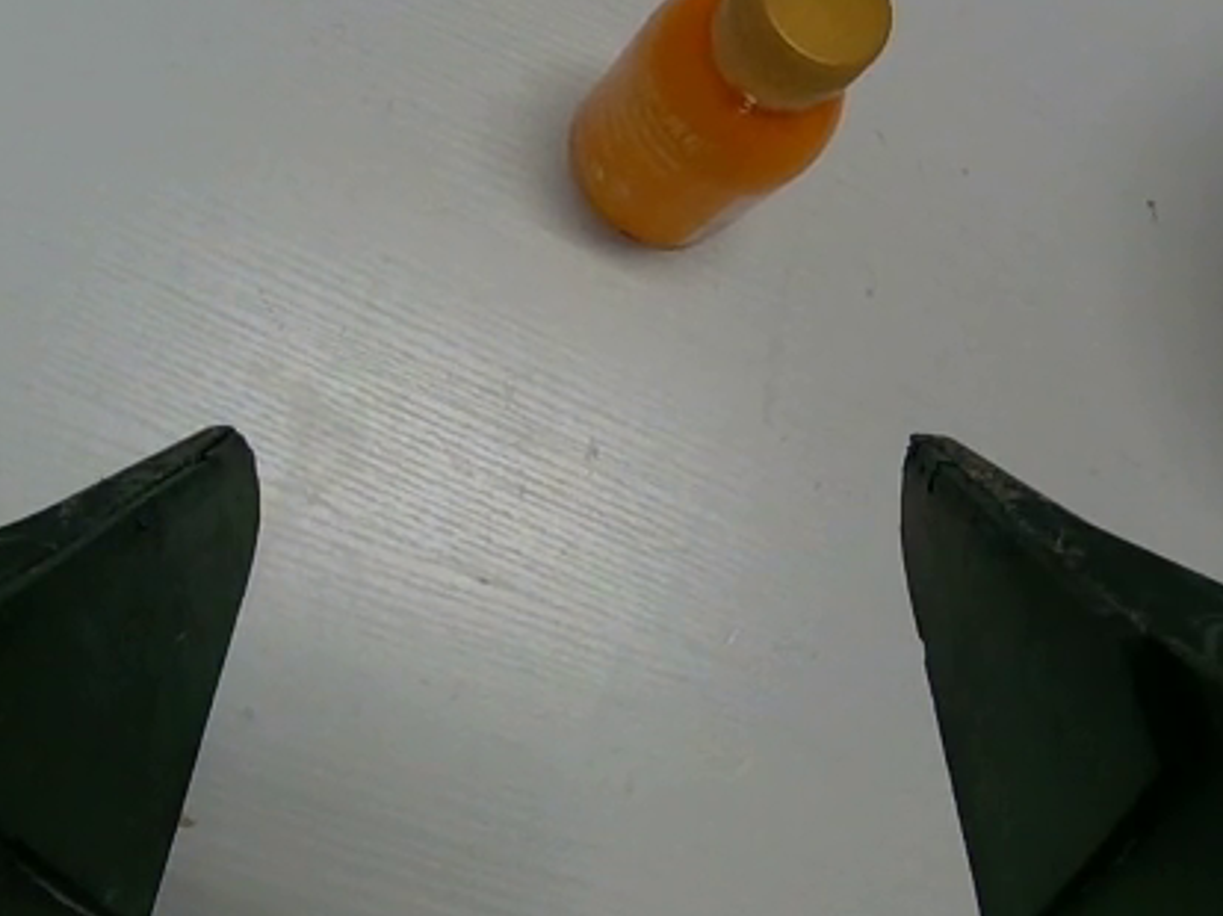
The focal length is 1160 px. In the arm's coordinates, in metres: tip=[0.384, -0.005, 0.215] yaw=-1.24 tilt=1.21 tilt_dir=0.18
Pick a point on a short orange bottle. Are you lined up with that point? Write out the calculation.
Short orange bottle: at (719, 104)
Going straight down, the gripper lands at: (343, 573)
Offset right in the picture ≈ 0.077 m
Offset up in the picture ≈ 0.119 m
Picture right, in the arm's axes = (cos(yaw), sin(yaw)) = (cos(-1.24), sin(-1.24)) = (0.325, -0.946)
Picture up, in the arm's axes = (-sin(yaw), cos(yaw)) = (0.946, 0.325)
Move = offset right × picture right + offset up × picture up = 0.077 × (0.325, -0.946) + 0.119 × (0.946, 0.325) = (0.138, -0.034) m
New position = tip + move = (0.384, -0.005) + (0.138, -0.034) = (0.522, -0.039) m
Length of the move = √(0.138² + (-0.034)²) = 0.142 m
Lined up (within 0.02 m)? 0.142 ≥ 0.02, so no
